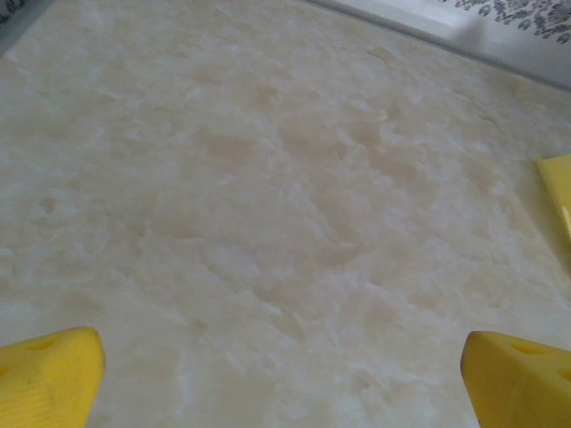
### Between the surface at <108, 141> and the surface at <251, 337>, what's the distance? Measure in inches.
about 8.0in

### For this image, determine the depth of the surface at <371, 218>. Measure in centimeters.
about 32.8cm

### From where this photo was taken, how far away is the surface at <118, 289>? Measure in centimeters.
about 24.8cm

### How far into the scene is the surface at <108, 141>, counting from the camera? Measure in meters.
about 0.305m

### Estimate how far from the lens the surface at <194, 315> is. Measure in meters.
about 0.251m

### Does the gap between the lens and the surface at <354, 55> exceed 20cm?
yes

